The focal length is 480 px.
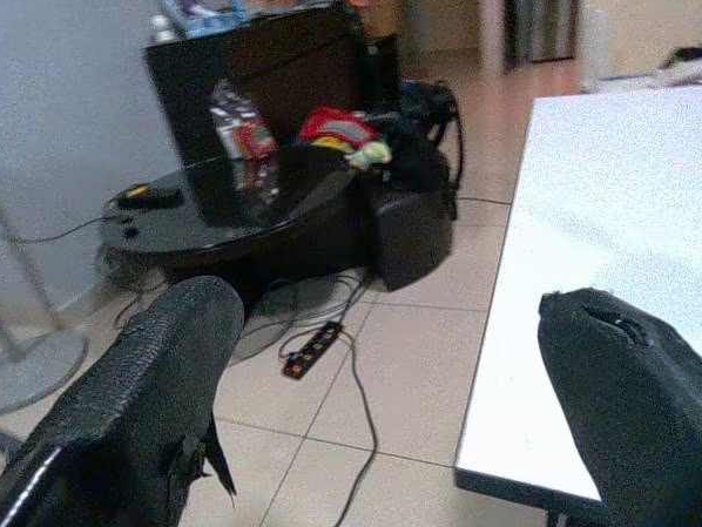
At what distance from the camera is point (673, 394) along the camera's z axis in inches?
2.46

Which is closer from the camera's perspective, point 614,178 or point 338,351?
point 614,178

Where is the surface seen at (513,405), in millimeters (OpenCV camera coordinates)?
(91, 80, 265)

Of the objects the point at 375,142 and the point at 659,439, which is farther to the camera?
the point at 375,142

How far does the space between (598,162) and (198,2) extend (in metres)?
1.557

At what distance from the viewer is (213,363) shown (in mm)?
84

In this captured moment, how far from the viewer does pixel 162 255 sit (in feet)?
3.413

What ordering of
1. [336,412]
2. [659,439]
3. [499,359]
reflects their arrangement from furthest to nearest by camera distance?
[336,412]
[499,359]
[659,439]

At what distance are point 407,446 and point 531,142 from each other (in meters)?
0.639

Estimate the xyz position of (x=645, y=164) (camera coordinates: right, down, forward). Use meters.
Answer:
(0.311, -0.104, 0.501)

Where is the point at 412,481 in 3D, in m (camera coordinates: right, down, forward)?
(0.116, 0.413, 0.895)

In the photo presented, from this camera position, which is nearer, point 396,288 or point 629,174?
point 629,174

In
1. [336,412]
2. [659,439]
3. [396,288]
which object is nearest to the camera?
[659,439]

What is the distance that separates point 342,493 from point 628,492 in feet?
3.035

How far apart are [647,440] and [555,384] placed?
0.087ft

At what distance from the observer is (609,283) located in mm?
345

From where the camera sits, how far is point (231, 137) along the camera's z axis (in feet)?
4.582

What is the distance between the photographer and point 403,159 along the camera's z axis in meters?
1.212

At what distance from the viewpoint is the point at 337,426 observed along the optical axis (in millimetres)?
1022

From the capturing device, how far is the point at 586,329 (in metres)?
0.081

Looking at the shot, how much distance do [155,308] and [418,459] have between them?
3.093ft

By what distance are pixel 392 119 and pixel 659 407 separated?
120.1cm

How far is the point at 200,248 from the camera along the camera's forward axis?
3.342 feet
